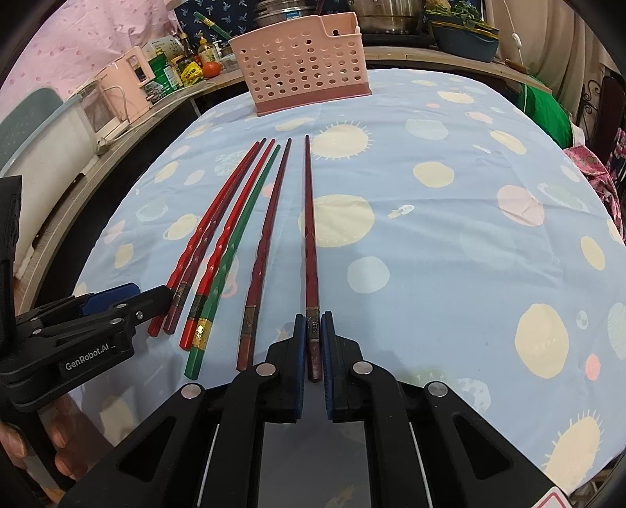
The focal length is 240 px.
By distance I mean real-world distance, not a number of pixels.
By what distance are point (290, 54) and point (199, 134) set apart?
218 mm

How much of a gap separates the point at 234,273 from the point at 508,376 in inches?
7.07

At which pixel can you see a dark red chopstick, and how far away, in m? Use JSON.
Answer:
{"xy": [308, 242], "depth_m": 0.158}

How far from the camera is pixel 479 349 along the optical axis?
9.8cm

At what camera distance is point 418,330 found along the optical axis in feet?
0.372

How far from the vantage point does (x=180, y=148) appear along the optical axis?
34.4cm

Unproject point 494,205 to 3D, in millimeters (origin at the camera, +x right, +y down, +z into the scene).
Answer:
(134, -43, 141)

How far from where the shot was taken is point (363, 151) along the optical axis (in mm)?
207

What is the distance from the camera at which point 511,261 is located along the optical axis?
11.7 cm

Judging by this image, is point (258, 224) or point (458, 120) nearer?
point (258, 224)

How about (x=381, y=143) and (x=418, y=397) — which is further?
(x=381, y=143)

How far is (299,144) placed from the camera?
0.238 m

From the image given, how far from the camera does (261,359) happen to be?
12.3cm

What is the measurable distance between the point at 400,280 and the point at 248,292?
9.1 centimetres

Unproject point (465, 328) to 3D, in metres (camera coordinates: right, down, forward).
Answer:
(0.079, 0.034, 0.107)

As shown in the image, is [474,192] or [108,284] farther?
[108,284]

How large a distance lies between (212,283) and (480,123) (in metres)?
0.333

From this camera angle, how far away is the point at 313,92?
29.4cm
